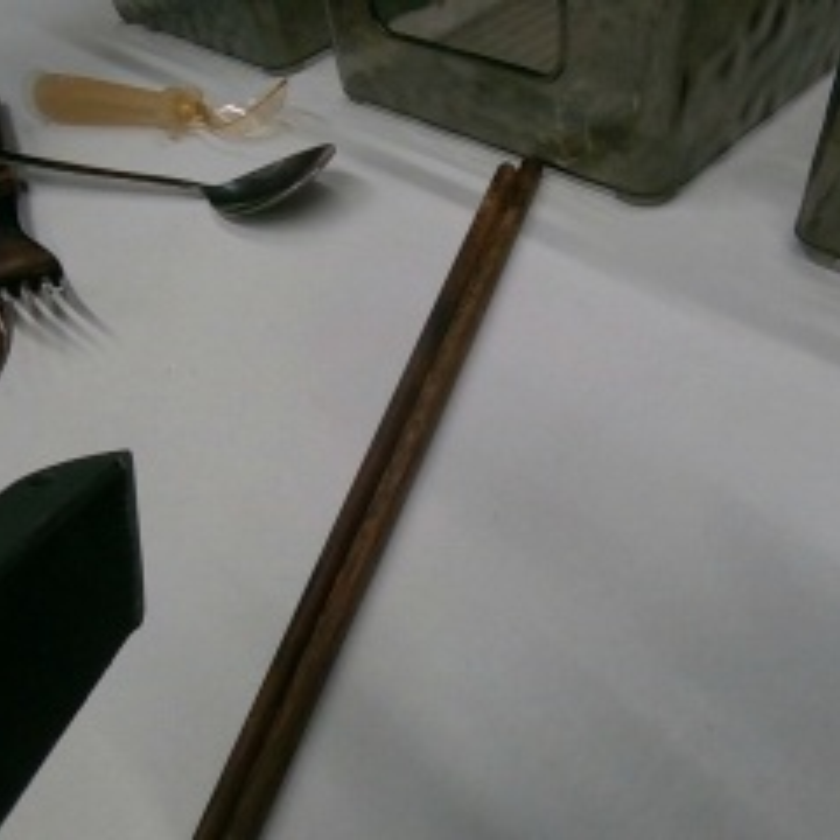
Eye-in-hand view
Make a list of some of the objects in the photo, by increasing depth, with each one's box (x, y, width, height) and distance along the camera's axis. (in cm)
1. brown wooden chopstick: [196, 161, 346, 679], 13.0 cm
2. beige plastic fork: [32, 74, 255, 62], 31.5 cm

